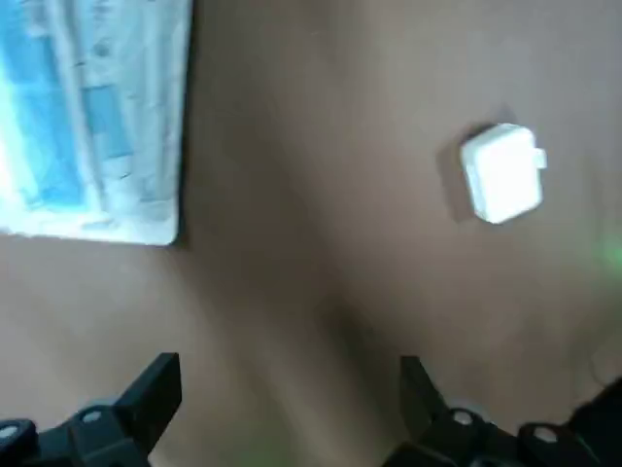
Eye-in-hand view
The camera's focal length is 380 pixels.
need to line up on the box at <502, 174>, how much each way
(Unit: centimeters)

22.6 centimeters right / 8.9 centimeters up.

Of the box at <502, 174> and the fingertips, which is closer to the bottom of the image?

The fingertips.

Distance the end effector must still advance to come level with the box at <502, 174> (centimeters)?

30.1 centimeters.

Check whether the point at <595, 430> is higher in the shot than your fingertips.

No.

